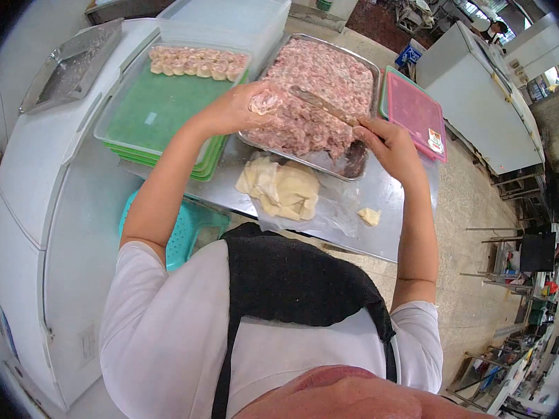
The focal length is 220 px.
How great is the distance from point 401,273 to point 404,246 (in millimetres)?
62

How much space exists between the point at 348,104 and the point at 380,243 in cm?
40.2

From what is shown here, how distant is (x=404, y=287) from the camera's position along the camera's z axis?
321 millimetres

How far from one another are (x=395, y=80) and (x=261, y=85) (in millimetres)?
670

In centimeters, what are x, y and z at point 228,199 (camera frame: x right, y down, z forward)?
(-12.6, -2.5, 52.2)

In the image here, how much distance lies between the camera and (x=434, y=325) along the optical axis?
217mm

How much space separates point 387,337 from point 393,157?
239 mm

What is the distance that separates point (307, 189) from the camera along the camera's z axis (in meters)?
0.516

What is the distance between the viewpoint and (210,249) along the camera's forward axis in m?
0.258

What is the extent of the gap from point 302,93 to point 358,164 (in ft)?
1.017

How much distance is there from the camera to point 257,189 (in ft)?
1.695

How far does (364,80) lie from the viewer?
54.9 cm

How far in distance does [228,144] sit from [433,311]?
0.577 m

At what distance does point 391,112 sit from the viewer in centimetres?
57.8

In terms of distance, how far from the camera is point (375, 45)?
1776 millimetres

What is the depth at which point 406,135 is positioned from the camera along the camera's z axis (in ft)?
0.837

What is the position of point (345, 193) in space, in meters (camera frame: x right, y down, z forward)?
(0.175, -0.043, 0.553)

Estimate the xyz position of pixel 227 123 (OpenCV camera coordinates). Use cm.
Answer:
(-7.1, -11.7, 26.9)
